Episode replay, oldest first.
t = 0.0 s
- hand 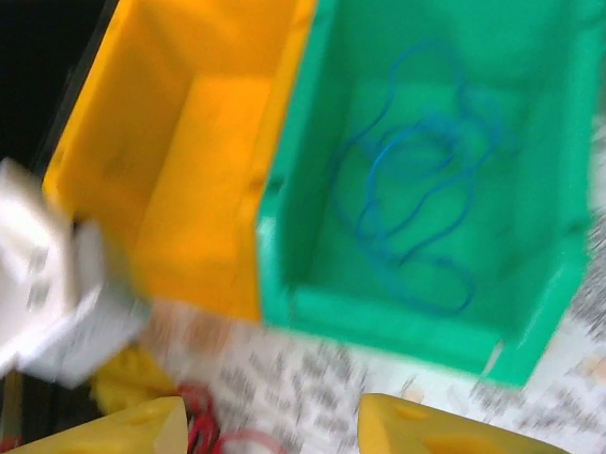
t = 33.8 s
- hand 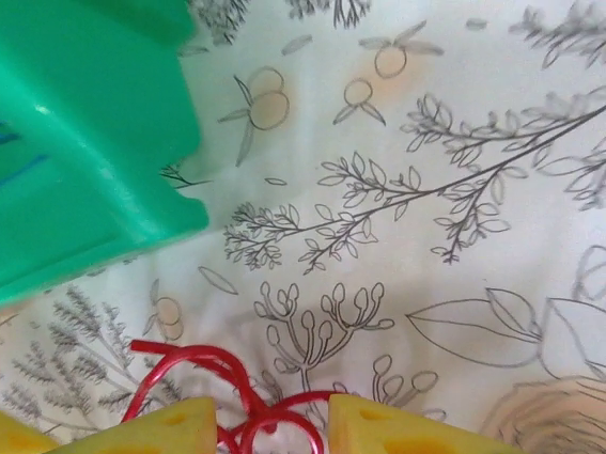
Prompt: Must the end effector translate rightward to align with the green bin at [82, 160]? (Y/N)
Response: N

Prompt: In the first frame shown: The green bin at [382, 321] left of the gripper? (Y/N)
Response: N

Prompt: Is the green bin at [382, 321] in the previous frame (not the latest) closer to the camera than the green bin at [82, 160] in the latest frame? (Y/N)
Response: N

